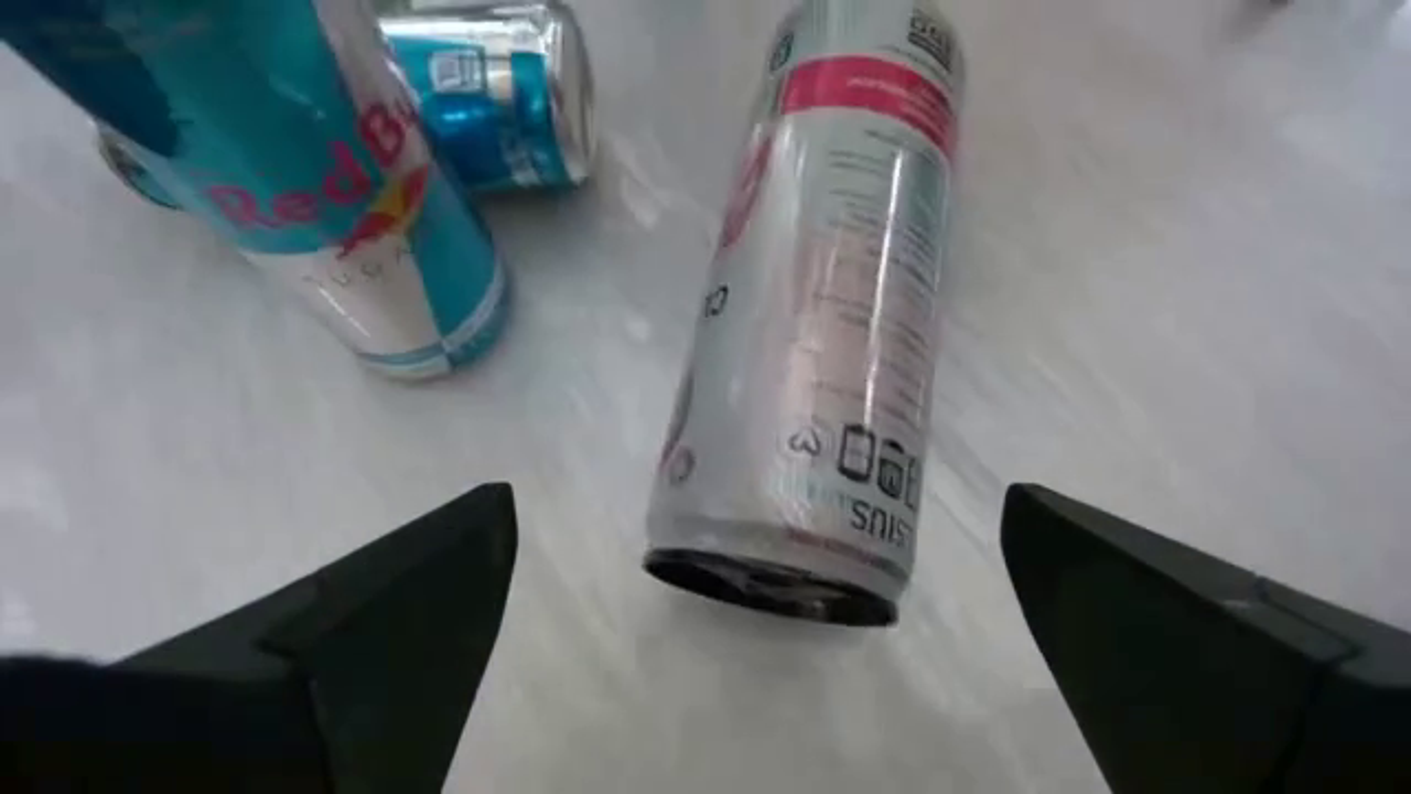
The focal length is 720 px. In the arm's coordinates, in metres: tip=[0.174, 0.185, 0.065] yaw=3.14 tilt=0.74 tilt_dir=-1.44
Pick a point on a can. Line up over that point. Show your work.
Can: at (785, 495)
Where the gripper would land: (776, 540)
Offset right in the picture: about 0.002 m
Offset up in the picture: about 0.009 m
Picture right, in the arm's axes = (cos(yaw), sin(yaw)) = (cos(3.14), sin(3.14)) = (-1.000, 0.002)
Picture up, in the arm's axes = (-sin(yaw), cos(yaw)) = (-0.002, -1.000)
Move = offset right * picture right + offset up * picture up = 0.002 * (-1.000, 0.002) + 0.009 * (-0.002, -1.000) = (-0.002, -0.009) m
Goal = tip + move = (0.174, 0.185) + (-0.002, -0.009) = (0.172, 0.176) m
Distance to move = sqrt((-0.002)^2 + (-0.009)^2) = 0.009 m
Lined up already (within 0.02 m)? 0.009 < 0.02, so yes
